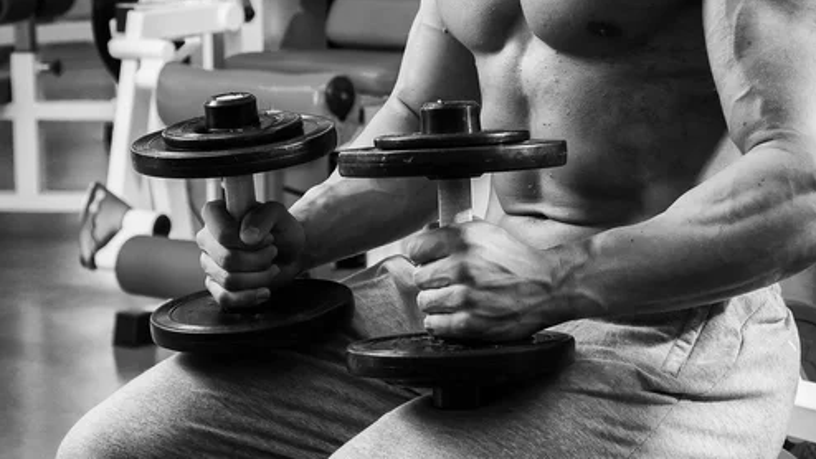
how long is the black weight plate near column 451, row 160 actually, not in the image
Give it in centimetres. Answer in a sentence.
The longest side of the black weight plate near column 451, row 160 is approximately 18 centimetres.

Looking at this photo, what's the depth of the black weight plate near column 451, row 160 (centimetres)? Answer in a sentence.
The black weight plate near column 451, row 160 lies at roughly 184 centimetres from the camera.

